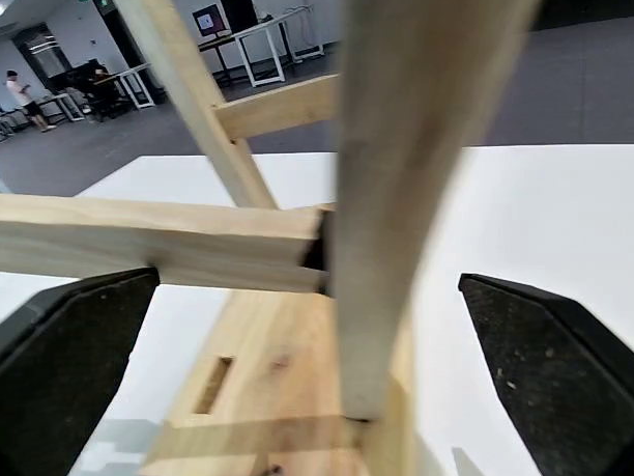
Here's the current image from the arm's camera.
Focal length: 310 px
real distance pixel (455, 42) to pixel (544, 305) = 5.4 cm
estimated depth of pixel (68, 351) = 6.1 cm
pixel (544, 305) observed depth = 6.6 cm
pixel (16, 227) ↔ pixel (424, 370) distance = 19.0 cm
